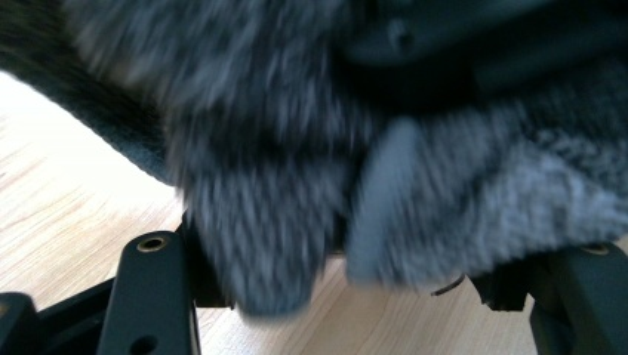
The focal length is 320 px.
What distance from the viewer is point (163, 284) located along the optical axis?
0.202 ft

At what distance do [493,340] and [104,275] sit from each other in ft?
0.68

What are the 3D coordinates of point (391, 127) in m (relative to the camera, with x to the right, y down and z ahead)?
(0.015, -0.009, 0.062)

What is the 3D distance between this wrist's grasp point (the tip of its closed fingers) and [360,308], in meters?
0.07

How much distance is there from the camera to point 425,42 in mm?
42

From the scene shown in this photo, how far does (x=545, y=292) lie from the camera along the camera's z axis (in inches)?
2.73

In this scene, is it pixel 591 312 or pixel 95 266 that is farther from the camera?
pixel 95 266

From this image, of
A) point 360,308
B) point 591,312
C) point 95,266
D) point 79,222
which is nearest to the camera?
point 591,312

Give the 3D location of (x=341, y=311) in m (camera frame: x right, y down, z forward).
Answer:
(0.014, 0.067, 0.158)

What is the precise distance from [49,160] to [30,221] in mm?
59

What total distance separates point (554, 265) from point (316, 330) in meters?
0.12

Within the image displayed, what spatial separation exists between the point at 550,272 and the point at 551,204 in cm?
1.5

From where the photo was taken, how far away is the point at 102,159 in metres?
0.25

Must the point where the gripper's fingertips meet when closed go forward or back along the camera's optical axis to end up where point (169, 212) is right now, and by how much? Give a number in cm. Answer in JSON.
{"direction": "forward", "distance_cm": 9.6}

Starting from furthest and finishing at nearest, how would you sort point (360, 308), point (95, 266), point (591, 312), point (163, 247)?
1. point (95, 266)
2. point (360, 308)
3. point (163, 247)
4. point (591, 312)

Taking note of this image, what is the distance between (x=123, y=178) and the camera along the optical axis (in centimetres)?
23.3

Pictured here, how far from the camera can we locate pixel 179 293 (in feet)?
0.20

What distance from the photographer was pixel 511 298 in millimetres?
79

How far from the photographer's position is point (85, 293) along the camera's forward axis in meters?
0.07

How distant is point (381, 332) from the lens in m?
0.15

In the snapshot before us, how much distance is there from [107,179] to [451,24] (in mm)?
257

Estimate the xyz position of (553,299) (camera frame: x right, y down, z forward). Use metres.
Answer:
(0.051, 0.026, 0.067)

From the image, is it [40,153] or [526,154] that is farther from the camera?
[40,153]

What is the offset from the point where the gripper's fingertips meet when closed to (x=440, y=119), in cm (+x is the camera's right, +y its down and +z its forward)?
(1.4, -1.8, -5.2)

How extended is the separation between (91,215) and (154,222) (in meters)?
0.05

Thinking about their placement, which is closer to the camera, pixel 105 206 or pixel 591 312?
pixel 591 312

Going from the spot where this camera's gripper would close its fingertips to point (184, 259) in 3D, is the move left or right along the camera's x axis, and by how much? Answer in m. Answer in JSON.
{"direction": "left", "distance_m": 0.039}
